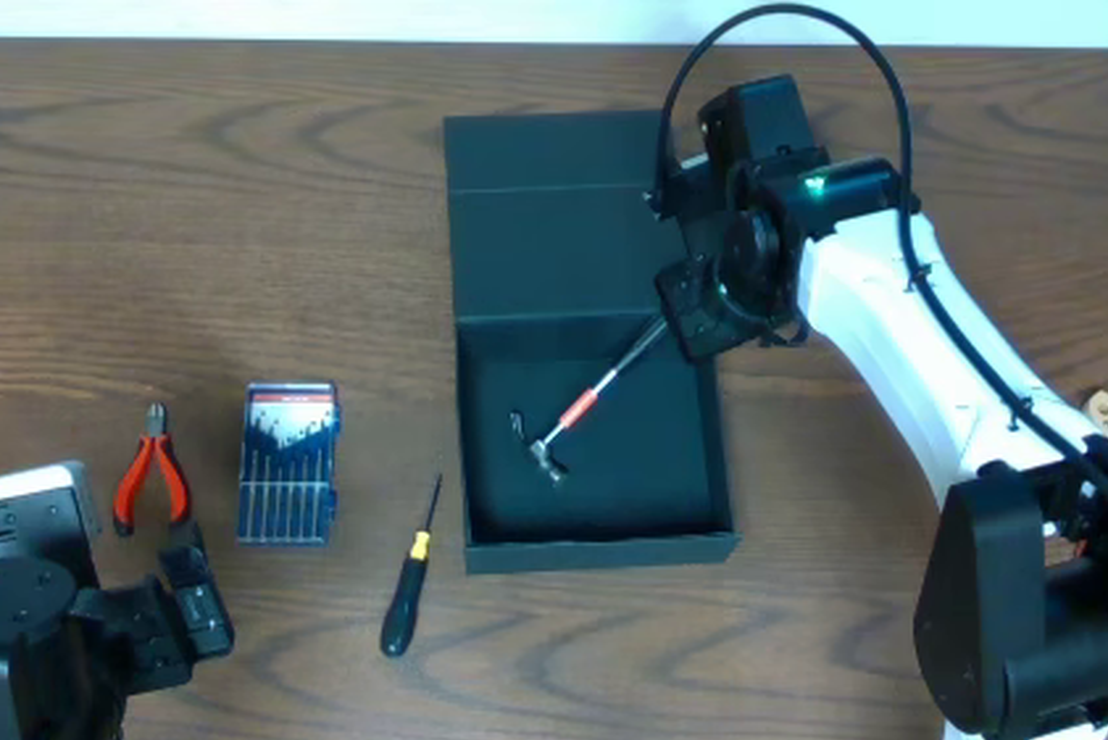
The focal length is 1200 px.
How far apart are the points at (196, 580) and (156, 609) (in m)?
0.031
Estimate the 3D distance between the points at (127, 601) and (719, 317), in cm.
41.9
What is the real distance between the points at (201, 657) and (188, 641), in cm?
1.2
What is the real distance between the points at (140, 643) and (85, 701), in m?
0.095
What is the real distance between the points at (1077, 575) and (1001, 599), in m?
0.067
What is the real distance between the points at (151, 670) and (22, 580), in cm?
13.5
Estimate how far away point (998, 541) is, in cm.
48.0
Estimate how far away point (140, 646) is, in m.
0.616
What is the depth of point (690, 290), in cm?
80.6
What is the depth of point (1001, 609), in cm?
49.3
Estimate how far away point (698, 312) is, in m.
0.806
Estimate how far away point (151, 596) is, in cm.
60.0
